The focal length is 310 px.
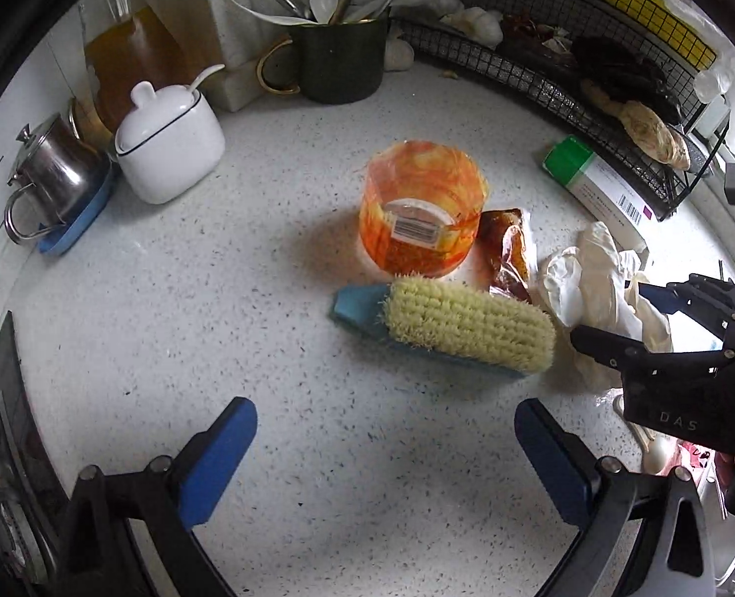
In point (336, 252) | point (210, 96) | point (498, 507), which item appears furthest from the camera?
point (210, 96)

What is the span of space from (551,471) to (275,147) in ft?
0.858

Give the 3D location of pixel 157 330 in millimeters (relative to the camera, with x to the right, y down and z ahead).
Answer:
(-134, 19, 159)

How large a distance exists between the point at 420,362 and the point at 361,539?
0.100 metres

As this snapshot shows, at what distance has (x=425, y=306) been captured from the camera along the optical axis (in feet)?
0.448

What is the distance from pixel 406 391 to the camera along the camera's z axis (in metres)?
0.148

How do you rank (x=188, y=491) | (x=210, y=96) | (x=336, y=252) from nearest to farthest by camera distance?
(x=188, y=491)
(x=336, y=252)
(x=210, y=96)

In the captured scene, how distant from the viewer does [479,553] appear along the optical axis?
112 mm

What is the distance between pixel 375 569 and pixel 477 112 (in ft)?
1.177

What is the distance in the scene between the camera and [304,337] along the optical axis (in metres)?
0.159

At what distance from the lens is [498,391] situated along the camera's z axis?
0.481 ft

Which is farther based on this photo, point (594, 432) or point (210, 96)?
point (210, 96)

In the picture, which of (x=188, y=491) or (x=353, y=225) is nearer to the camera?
(x=188, y=491)

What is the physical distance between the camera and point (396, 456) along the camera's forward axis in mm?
136

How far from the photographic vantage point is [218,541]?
0.373 ft

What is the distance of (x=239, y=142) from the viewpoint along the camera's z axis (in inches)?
8.69

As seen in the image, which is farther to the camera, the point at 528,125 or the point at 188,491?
the point at 528,125

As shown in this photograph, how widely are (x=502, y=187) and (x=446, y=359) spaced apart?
139 mm

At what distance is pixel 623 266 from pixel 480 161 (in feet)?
0.443

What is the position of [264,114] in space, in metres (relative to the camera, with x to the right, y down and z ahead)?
(-0.099, -0.173, 0.236)

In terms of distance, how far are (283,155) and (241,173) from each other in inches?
1.39

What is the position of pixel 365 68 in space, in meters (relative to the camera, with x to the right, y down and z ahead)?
(-0.005, -0.202, 0.211)

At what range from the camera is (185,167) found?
17.8 cm
